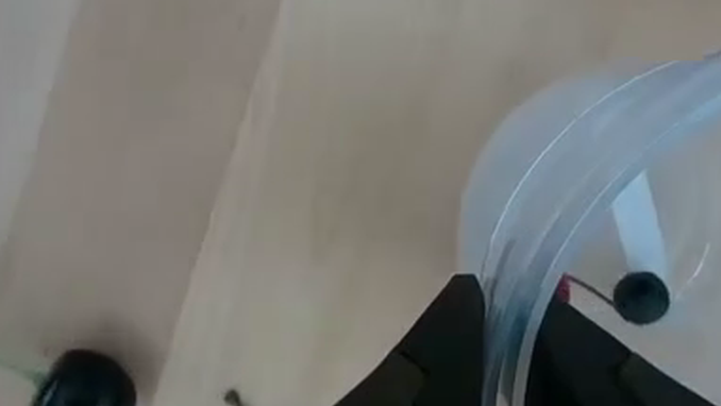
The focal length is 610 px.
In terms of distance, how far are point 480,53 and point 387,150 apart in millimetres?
38

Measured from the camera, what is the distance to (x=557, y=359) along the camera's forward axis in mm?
70

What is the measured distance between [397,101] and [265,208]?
1.88 inches

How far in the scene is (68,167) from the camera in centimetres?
17.1

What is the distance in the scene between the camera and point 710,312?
187 millimetres

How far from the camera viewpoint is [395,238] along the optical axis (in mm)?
178

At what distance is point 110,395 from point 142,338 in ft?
0.058

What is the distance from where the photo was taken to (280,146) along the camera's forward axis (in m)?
0.173

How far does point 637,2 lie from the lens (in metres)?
0.172

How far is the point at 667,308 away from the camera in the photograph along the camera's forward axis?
0.173 metres

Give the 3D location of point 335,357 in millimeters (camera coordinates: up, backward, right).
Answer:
(-45, -182, -7)

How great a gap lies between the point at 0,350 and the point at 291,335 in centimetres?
7.7

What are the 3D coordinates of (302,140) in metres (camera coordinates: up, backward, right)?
(0.017, -0.173, -0.015)

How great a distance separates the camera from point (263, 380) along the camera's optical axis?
0.597 feet

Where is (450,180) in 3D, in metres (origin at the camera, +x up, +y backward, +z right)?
(0.007, -0.177, 0.027)

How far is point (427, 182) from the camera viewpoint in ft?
0.579

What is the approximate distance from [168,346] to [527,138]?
118 millimetres

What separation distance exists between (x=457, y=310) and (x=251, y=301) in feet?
0.340
